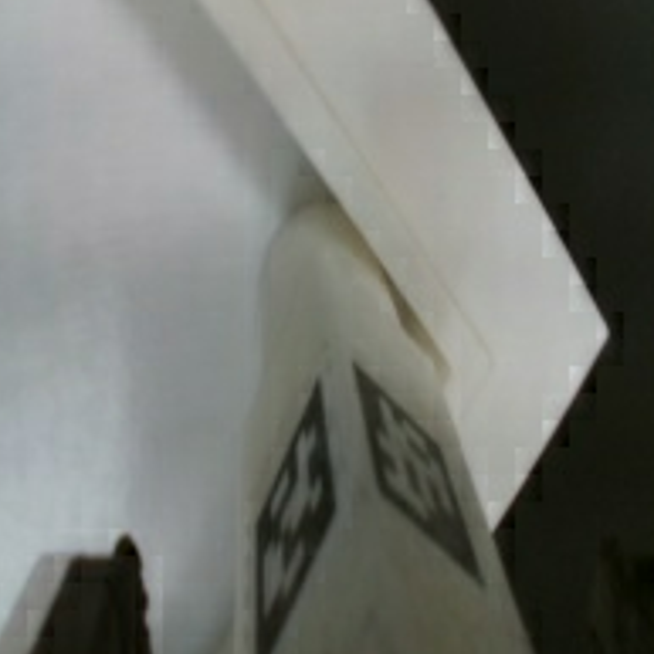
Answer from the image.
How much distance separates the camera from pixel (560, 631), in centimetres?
roughly 18.9 centimetres

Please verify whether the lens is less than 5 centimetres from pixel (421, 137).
no

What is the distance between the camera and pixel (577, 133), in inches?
roughly 5.6 inches

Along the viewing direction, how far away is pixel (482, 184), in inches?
roughly 4.4 inches

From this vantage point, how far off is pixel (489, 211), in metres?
roughly 0.114 metres

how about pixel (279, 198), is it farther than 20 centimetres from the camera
no

